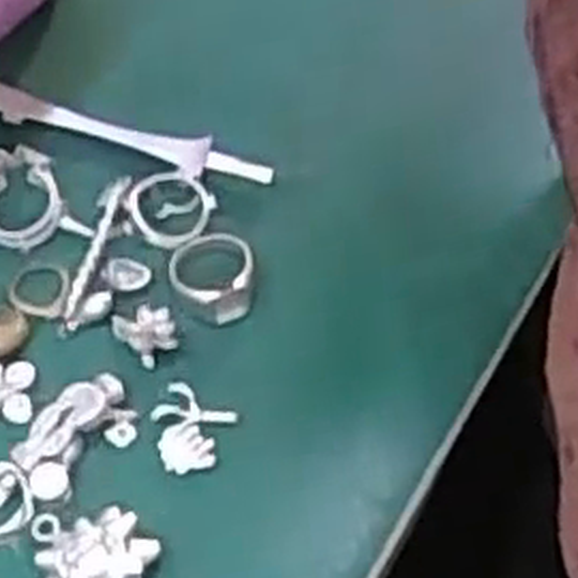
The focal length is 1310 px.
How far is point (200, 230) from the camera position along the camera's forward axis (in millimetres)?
388

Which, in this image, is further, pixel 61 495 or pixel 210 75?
pixel 210 75

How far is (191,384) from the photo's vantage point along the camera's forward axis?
1.192 ft

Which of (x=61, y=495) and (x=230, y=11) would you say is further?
(x=230, y=11)

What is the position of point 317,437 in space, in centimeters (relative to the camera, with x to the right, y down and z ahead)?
(0.8, 4.0, 35.9)

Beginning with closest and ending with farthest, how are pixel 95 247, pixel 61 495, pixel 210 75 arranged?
1. pixel 61 495
2. pixel 95 247
3. pixel 210 75

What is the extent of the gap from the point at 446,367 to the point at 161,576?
0.10m

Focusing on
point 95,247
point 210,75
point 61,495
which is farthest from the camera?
point 210,75

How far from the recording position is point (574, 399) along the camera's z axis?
0.30 m

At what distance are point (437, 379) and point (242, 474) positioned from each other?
0.202 ft

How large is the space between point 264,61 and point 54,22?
71 millimetres

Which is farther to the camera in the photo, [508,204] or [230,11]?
[230,11]

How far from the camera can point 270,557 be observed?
34.2cm

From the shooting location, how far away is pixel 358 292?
0.38 m

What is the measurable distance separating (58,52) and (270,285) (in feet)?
0.37

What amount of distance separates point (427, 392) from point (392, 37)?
13.8cm

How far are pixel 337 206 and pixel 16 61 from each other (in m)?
0.12

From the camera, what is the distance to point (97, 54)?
1.408 ft

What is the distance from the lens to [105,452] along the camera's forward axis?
13.87 inches

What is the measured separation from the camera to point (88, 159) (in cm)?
40.3

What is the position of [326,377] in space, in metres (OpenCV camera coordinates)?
(0.010, 0.025, 0.368)

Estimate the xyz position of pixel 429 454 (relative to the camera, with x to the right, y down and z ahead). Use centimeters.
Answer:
(3.8, 4.5, 35.7)

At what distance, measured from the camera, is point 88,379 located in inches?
14.19
